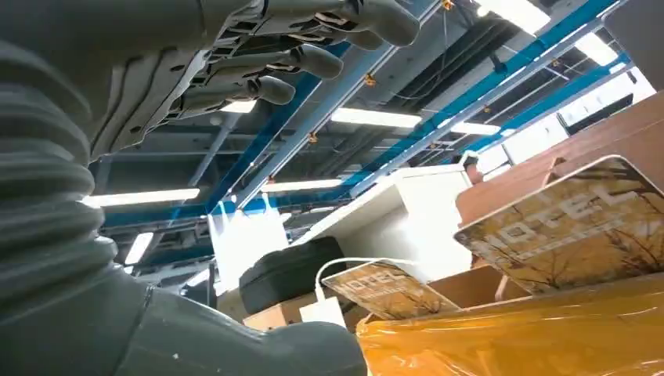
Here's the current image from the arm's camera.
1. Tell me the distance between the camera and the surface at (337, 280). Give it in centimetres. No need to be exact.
16
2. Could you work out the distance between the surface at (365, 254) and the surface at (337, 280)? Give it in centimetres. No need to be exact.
63
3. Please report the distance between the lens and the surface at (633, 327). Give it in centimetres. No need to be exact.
9
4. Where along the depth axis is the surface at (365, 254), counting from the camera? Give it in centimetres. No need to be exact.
78
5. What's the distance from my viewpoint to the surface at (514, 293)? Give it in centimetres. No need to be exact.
13
